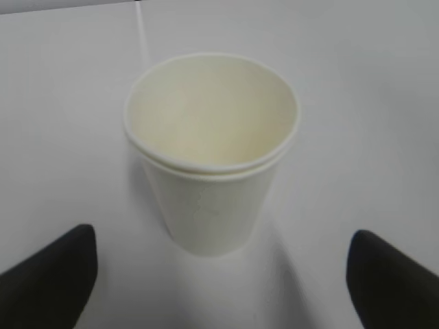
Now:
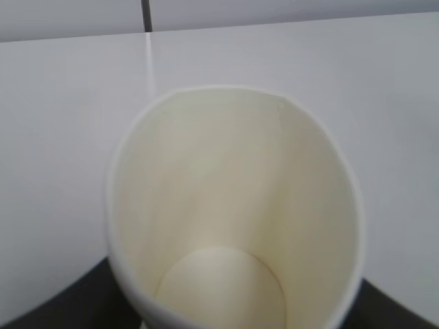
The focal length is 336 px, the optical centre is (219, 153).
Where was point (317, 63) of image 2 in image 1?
[286, 27]
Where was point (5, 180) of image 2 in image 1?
[38, 128]
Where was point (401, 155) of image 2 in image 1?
[345, 102]
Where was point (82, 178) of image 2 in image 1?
[97, 125]
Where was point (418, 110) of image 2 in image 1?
[365, 66]
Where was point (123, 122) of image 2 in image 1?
[124, 82]
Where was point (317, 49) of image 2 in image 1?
[288, 14]
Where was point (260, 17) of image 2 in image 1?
out of view
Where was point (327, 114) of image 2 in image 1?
[291, 71]
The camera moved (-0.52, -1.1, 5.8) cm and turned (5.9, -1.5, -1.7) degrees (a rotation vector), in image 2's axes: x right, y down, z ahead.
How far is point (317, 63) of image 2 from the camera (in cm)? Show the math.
Same point in image 1: (286, 27)
Lens distortion: small
Corrected for the turn = (286, 27) rotated by (-5.9, 1.5, 1.7) degrees = (296, 67)
Parallax in x = 296 - 317 = -21 px
Pixels from centre = 296 - 219 = 77 px
Depth = (focal length * move right - pixels from centre * move ahead) / parallax = (336 * (-0.52) - 77 * 5.8) / (-21) = (-174.72 - 446.6) / (-21) = -621.32 / (-21) = 29.6 cm
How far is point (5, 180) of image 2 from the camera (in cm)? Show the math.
Same point in image 1: (38, 128)
Lens distortion: small
Corrected for the turn = (38, 128) rotated by (-5.9, 1.5, 1.7) degrees = (50, 158)
Parallax in x = 50 - 5 = 45 px
Pixels from centre = 50 - 219 = -169 px
Depth = (focal length * move right - pixels from centre * move ahead) / parallax = (336 * (-0.52) - (-169) * 5.8) / 45 = (-174.72 - (-980.2)) / 45 = 805.48 / 45 = 17.9 cm
